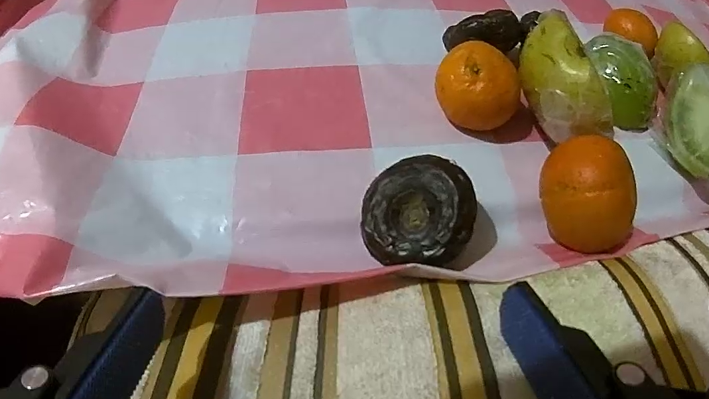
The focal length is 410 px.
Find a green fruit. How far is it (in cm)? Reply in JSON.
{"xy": [565, 91], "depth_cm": 13.4}
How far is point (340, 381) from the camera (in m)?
0.104
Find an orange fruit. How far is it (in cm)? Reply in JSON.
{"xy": [587, 186], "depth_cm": 11.9}
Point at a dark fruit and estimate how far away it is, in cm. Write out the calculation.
Position in the image: (418, 210)
Opposite edges: (362, 208), (476, 211)
Size in pixels = √((476 - 362)² + (211 - 208)²) = 114 px
Actual size ≈ 3.8 cm
Distance = focal length · actual size / size in pixels = 410 · 3.8 / 114 = 13.7 cm
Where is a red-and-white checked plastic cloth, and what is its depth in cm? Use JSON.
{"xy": [200, 0], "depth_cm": 24.5}
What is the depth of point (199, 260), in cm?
13.5
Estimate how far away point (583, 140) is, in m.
0.127
